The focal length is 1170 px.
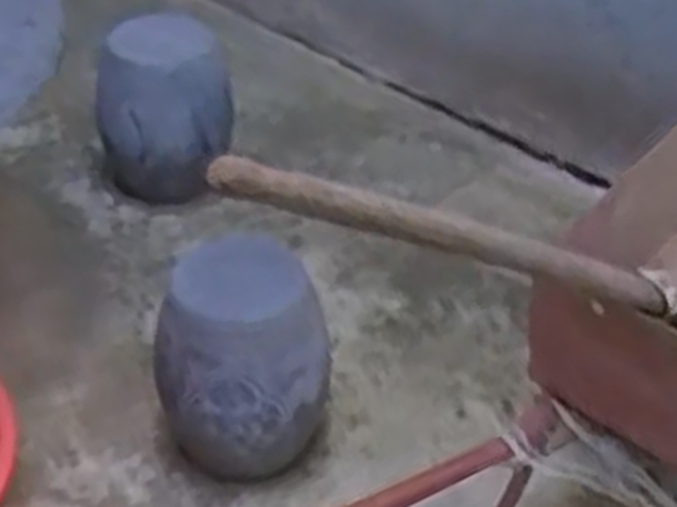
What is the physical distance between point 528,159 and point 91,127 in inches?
37.03

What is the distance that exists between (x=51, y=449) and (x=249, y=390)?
1.406ft

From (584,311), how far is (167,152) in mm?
1195

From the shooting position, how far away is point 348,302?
7.310ft

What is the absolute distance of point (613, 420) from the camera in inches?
54.50

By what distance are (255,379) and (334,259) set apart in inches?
25.00

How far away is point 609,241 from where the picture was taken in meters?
1.479

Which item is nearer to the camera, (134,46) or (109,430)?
(109,430)

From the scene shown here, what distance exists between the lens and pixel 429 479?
137.3cm

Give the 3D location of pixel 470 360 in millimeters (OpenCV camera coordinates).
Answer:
(237, 191, 2078)

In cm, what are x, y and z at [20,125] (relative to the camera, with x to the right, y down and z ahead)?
(-69.1, -27.8, 256.2)

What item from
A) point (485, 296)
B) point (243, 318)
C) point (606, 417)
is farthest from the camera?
point (485, 296)

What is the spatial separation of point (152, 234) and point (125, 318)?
24.6 cm

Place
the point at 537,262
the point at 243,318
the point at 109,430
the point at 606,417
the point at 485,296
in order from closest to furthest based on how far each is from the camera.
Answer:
1. the point at 537,262
2. the point at 606,417
3. the point at 243,318
4. the point at 109,430
5. the point at 485,296

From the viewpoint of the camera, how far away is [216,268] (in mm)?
1773

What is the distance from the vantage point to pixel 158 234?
91.94 inches

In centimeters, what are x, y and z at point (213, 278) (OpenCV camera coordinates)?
(-18.8, 3.8, 176.2)

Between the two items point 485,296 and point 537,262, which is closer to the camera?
point 537,262

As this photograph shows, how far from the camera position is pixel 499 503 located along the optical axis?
5.629 ft

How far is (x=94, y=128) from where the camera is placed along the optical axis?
252.3cm

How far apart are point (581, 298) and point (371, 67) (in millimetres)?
1616

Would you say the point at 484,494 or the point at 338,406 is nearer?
the point at 484,494

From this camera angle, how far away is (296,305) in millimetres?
1706
